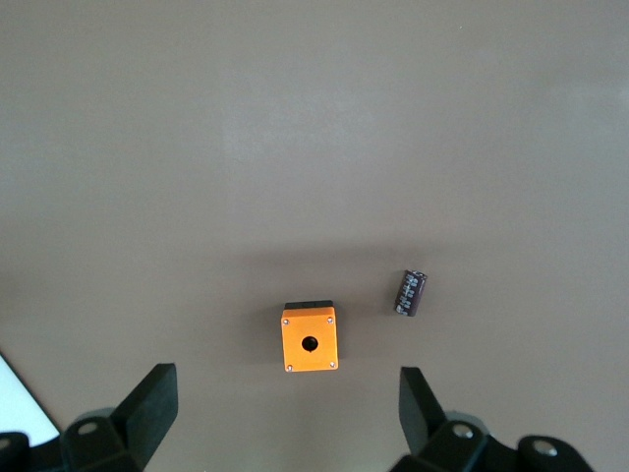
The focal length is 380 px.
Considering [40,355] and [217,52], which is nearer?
[217,52]

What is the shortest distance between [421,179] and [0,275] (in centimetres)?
62.9

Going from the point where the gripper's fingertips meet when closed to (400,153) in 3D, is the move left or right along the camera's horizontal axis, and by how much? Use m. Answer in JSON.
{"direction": "right", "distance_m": 0.127}

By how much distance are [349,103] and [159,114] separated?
0.854ft

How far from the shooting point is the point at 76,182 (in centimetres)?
53.4

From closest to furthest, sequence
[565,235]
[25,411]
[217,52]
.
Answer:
[217,52], [565,235], [25,411]

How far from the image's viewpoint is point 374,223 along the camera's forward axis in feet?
1.790

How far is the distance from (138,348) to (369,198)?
414 millimetres

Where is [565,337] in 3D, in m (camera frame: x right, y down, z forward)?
(0.380, 0.153, 0.575)

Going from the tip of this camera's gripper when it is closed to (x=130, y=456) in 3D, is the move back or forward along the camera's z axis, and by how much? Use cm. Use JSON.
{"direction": "back", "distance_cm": 6.9}

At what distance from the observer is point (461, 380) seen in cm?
58.6

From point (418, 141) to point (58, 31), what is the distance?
50.4 cm

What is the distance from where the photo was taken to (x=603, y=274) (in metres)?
0.559

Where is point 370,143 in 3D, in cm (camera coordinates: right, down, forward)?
(7.3, -13.1, 52.7)

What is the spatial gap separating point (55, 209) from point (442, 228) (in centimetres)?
55.6

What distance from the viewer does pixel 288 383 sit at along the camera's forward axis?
0.586 metres

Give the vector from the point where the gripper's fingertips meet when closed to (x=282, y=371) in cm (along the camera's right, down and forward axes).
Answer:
(-4.2, 14.5, 41.9)

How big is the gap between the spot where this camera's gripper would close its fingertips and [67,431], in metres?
0.083

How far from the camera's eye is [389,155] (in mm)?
530

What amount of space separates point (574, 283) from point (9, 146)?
0.836 metres

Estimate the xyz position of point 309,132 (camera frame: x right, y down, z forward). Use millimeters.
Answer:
(-11, -145, 524)

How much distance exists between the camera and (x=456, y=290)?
56.2 centimetres

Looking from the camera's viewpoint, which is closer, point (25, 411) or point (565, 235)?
point (565, 235)

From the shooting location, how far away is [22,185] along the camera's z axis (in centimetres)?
53.4

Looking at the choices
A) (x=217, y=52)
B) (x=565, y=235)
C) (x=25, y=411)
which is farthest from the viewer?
(x=25, y=411)

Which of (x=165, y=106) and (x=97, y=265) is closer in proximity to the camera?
(x=165, y=106)

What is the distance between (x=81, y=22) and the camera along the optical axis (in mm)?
499
